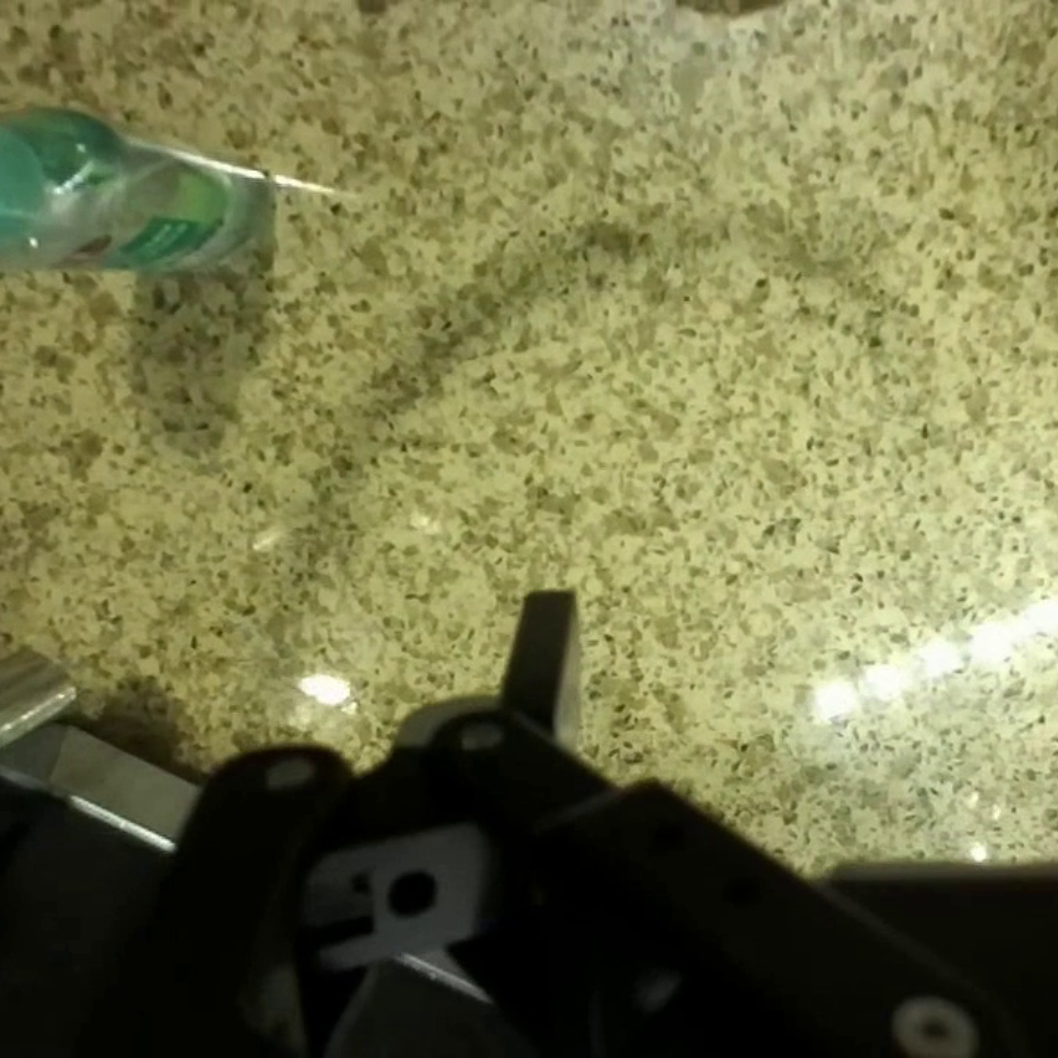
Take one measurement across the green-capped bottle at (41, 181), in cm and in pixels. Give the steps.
Actual size ≈ 2.8 cm
Edge pixels: (35, 266), (48, 109)
Size in the image = √((48 − 35)² + (266 − 109)²) = 158 px
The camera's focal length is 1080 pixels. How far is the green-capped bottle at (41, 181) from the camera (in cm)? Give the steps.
Distance = focal length × actual size / size in the image = 1080 × 2.8 / 158 = 19.1 cm
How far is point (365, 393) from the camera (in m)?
0.29
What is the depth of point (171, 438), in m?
0.29
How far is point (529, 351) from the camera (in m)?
0.29
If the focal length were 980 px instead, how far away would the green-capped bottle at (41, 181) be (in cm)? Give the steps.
Distance = focal length × actual size / size in the image = 980 × 2.8 / 158 = 17.4 cm
